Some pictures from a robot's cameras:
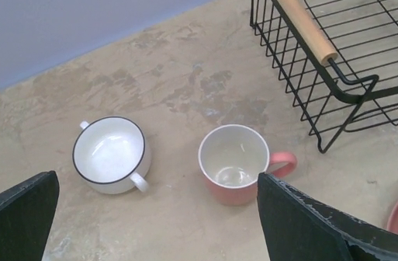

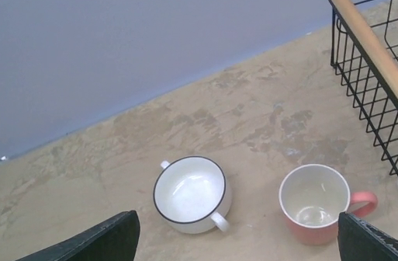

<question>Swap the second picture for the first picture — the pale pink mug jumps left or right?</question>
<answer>left</answer>
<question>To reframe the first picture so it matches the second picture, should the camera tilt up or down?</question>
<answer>up</answer>
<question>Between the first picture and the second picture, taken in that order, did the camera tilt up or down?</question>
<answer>up</answer>
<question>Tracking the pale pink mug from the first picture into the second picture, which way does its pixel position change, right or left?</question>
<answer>right</answer>
